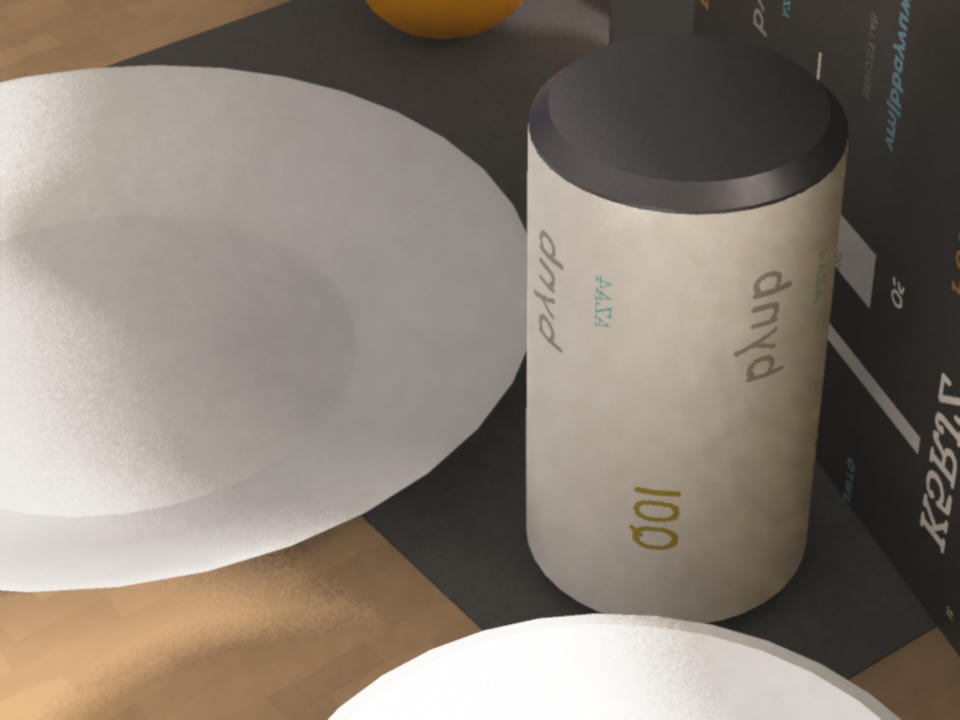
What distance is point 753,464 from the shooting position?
1.617ft

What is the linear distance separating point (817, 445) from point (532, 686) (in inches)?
5.41

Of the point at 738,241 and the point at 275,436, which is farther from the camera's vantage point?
the point at 275,436

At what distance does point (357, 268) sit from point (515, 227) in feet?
0.155

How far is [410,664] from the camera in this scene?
0.446m

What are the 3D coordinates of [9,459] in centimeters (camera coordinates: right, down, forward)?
(-11.6, 2.5, 56.7)

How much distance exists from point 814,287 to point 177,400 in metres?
0.185

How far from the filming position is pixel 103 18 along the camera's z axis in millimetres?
750

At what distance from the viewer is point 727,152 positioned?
45.7 centimetres

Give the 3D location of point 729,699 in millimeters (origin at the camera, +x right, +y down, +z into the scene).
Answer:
(50, 68, 456)

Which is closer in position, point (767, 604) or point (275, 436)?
point (767, 604)

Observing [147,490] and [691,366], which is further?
[147,490]

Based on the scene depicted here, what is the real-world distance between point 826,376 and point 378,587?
0.119 m

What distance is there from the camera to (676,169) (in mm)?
452

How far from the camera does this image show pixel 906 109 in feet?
1.582

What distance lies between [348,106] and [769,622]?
215mm

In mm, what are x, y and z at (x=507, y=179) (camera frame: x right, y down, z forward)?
(8, -53, 671)

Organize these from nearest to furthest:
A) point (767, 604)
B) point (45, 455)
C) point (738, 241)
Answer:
point (738, 241)
point (767, 604)
point (45, 455)

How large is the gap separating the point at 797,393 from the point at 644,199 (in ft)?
0.217

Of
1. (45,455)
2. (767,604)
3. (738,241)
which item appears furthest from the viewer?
(45,455)

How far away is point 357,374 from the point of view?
1.940 feet

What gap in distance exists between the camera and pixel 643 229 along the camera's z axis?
1.486 feet

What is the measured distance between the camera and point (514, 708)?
18.05 inches
